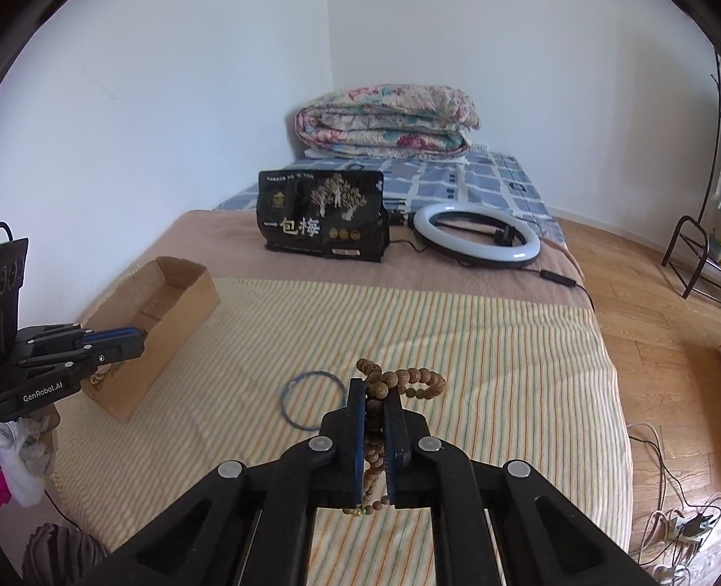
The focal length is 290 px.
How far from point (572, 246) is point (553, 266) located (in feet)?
3.269

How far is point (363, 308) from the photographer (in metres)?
0.387

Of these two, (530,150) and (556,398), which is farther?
(530,150)

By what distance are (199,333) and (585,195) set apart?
187.4cm

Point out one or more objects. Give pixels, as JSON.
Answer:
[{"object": "wooden bead necklace", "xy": [403, 380]}]

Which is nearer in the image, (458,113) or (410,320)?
(410,320)

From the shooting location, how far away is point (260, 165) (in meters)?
1.014

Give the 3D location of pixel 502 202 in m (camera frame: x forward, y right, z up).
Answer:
(0.733, 0.404, 0.265)

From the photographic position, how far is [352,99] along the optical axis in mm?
963

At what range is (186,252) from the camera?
569mm

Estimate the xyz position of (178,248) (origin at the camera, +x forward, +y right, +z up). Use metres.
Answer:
(0.590, -0.434, 0.113)

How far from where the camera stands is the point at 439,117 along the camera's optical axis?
91.5 cm

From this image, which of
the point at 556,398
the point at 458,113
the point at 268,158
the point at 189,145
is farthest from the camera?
the point at 268,158

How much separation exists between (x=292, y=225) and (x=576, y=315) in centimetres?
48.2

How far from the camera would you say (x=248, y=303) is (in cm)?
41.1

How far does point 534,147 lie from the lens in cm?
122.4

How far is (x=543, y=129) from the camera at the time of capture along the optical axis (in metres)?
1.139

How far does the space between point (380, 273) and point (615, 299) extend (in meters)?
1.072
